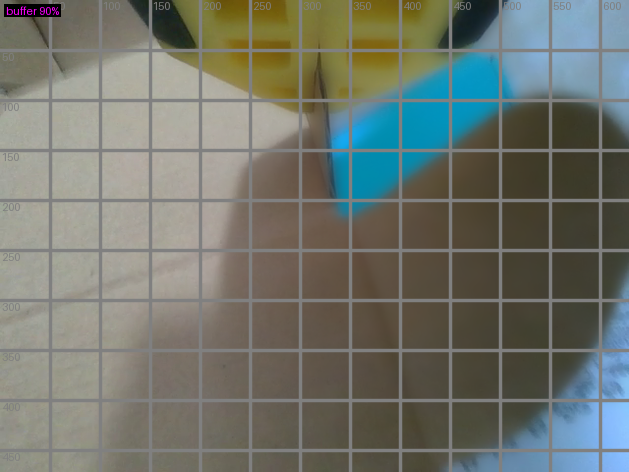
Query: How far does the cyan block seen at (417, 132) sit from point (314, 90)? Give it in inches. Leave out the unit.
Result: 8.4
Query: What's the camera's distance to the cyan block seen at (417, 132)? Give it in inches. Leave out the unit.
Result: 10.8
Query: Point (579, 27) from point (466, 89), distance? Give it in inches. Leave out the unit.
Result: 3.7
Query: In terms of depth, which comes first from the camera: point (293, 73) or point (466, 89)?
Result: point (293, 73)
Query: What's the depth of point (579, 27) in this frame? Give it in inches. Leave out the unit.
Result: 10.6
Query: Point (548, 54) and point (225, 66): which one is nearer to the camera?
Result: point (225, 66)
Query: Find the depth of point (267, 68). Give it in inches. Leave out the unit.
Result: 2.8
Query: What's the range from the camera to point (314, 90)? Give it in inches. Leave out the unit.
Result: 3.1
